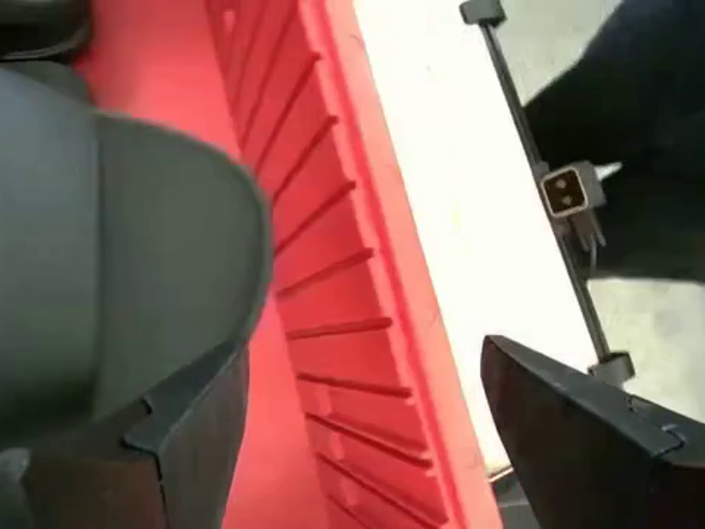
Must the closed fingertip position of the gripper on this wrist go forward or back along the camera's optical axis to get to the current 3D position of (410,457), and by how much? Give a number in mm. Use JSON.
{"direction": "forward", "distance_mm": 102}

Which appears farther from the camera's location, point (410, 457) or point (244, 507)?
point (244, 507)

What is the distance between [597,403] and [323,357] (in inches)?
8.69

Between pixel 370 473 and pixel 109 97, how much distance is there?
1.106ft

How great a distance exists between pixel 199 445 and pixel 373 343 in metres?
0.147

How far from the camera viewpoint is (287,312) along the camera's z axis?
1.096ft

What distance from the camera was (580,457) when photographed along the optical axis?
7.5 cm

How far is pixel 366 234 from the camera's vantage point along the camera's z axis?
0.200 meters

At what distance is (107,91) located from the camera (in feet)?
1.202

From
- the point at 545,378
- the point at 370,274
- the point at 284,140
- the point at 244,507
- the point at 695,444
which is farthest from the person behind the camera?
the point at 244,507

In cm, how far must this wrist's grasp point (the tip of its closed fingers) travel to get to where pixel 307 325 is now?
19.2

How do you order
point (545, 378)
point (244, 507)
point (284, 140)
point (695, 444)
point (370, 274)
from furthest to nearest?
1. point (244, 507)
2. point (284, 140)
3. point (370, 274)
4. point (545, 378)
5. point (695, 444)

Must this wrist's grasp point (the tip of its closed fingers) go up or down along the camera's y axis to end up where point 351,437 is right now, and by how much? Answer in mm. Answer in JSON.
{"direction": "down", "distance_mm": 79}

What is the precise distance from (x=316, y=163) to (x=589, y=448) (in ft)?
0.598

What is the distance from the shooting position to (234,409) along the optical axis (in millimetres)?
89

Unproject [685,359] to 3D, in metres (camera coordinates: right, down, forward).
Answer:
(1.096, 0.314, 1.623)

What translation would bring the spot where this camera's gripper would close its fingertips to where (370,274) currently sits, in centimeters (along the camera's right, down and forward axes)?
(0.4, -1.6, 9.1)

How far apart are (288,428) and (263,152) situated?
201 millimetres

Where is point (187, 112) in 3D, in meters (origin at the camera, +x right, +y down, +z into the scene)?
(-0.137, -0.125, 0.385)

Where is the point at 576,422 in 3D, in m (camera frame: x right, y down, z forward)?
(0.035, 0.025, 0.076)

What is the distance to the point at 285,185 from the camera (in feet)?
0.908

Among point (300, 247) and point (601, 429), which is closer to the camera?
point (601, 429)

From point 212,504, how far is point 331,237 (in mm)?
163

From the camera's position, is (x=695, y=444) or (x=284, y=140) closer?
(x=695, y=444)

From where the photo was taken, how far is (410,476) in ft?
0.708

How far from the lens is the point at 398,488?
0.231 meters

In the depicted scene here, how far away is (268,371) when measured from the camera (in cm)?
35.3
